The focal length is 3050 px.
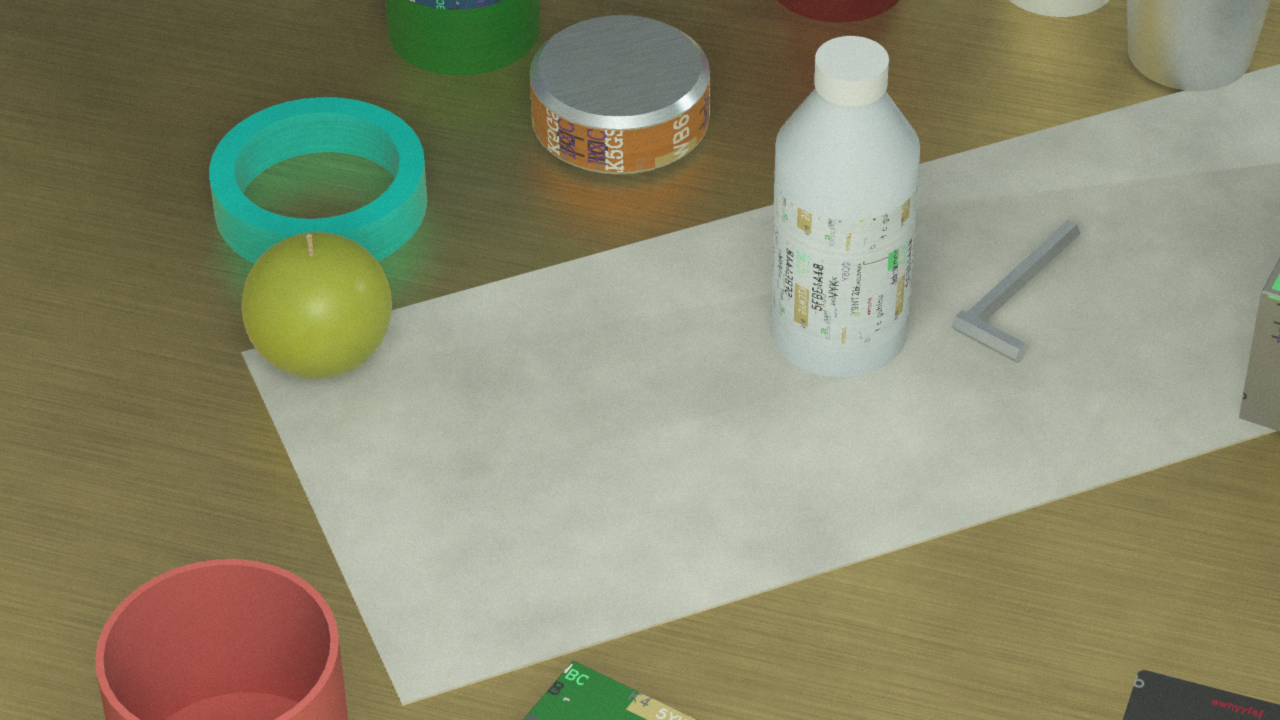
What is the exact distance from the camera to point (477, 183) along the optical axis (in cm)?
143.0

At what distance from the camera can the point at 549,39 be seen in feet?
4.775

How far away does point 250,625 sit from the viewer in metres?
1.174

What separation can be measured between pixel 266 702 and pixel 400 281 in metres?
0.253

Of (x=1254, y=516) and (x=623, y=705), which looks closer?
(x=623, y=705)

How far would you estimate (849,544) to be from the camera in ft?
4.132

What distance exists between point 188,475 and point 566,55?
0.950 ft

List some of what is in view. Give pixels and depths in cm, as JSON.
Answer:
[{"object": "hex key", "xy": [1006, 290], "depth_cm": 135.9}, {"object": "bottle", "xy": [844, 217], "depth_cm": 126.8}]

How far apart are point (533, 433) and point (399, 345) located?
82 millimetres

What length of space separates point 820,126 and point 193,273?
0.311 meters

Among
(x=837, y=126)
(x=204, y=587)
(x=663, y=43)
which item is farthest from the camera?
(x=663, y=43)

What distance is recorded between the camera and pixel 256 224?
54.09 inches

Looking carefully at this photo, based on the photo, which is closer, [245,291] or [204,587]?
[204,587]

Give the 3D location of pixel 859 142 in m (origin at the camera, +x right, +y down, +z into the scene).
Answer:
(0.090, -0.089, 1.254)

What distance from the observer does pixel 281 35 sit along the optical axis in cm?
151.3

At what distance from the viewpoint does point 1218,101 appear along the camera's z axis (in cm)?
146.7

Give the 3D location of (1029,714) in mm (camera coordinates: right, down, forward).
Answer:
(152, 139, 1195)

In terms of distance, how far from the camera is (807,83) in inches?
58.34
